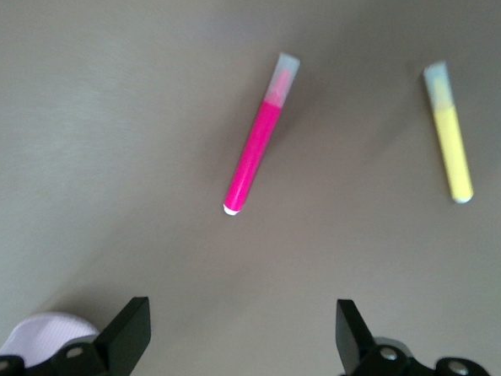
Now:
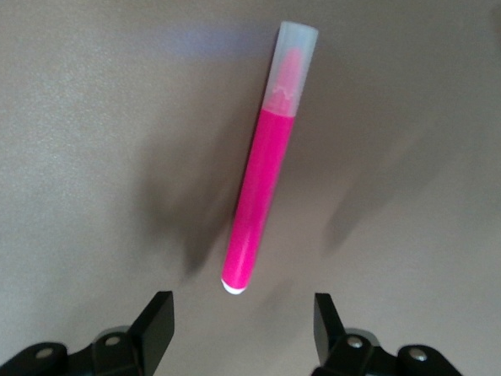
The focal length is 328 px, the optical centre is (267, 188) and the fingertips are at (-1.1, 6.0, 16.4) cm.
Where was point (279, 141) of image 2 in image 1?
[271, 119]
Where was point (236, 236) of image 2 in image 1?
[237, 177]
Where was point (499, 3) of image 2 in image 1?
[411, 60]
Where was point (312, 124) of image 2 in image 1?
[292, 113]
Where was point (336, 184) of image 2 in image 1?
[303, 154]
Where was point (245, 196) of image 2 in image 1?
[246, 151]
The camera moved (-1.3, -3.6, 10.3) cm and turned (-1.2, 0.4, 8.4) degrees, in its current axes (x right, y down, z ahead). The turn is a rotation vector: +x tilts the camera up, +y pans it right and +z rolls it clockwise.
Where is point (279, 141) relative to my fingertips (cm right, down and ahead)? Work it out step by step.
Same point in image 1: (271, 119)
Lens distortion: small
With the camera's turn undone = (271, 119) rotated by (1.2, -0.4, -8.4) degrees = (258, 112)
Parallax in y = 112 - 141 = -29 px
Pixels from centre = 112 - 188 = -76 px
Depth = (focal length * move down - pixels from centre * move ahead) / parallax = (328 * (-3.6) - (-76) * 10.3) / (-29) = (-1180.8 - (-782.8)) / (-29) = -398 / (-29) = 13.7 cm
Right of the camera = (x - centre x) * depth / focal length = (279 - 267) * 13.7 / 328 = 0.5 cm
Down from the camera = (y - centre y) * depth / focal length = (141 - 188) * 13.7 / 328 = -2.0 cm
Offset = (right, down, depth) - fingertips = (0.5, -2.0, 13.7) - (-1.1, 6.0, 16.4) = (1.6, -8.0, -2.7) cm
If I closed now, would that point be between the fingertips? no
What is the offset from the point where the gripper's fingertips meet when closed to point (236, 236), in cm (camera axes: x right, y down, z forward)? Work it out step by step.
Same point in image 1: (237, 177)
Lens distortion: small
With the camera's turn undone = (237, 177) rotated by (1.2, -0.4, -8.4) degrees = (233, 175)
Parallax in y = 175 - 236 = -61 px
Pixels from centre = 175 - 188 = -13 px
Depth = (focal length * move down - pixels from centre * move ahead) / parallax = (328 * (-3.6) - (-13) * 10.3) / (-61) = (-1180.8 - (-133.9)) / (-61) = -1046.9 / (-61) = 17.2 cm
Right of the camera = (x - centre x) * depth / focal length = (236 - 267) * 17.2 / 328 = -1.6 cm
Down from the camera = (y - centre y) * depth / focal length = (236 - 188) * 17.2 / 328 = 2.5 cm
Offset = (right, down, depth) - fingertips = (-1.6, 2.5, 17.2) - (-1.1, 6.0, 16.4) = (-0.5, -3.5, 0.8) cm
If I closed now, would that point be between the fingertips? no
